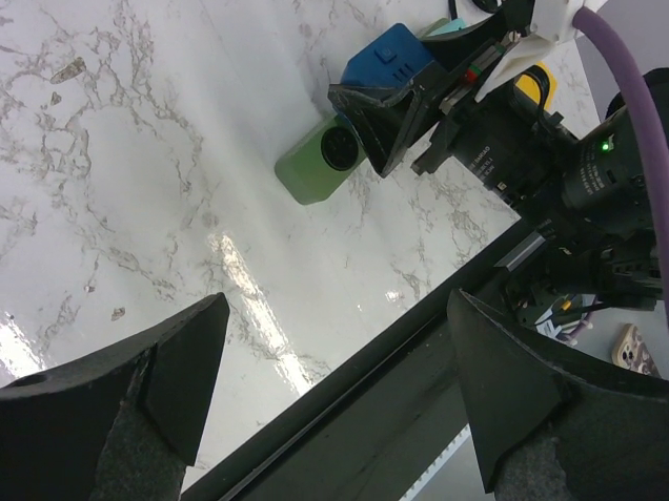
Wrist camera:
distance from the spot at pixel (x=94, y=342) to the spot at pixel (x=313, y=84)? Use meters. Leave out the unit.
0.27
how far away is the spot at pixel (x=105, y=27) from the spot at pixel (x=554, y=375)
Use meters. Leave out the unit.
0.35
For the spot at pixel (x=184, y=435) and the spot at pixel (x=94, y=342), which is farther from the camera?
spot at pixel (x=94, y=342)
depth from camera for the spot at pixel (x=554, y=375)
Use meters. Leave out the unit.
0.08
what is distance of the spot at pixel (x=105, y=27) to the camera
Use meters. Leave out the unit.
0.29
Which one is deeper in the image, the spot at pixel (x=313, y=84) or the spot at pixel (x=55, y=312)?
spot at pixel (x=313, y=84)
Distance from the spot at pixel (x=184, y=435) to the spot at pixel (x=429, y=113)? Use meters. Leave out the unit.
0.20
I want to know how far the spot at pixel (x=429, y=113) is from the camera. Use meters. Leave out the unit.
0.23
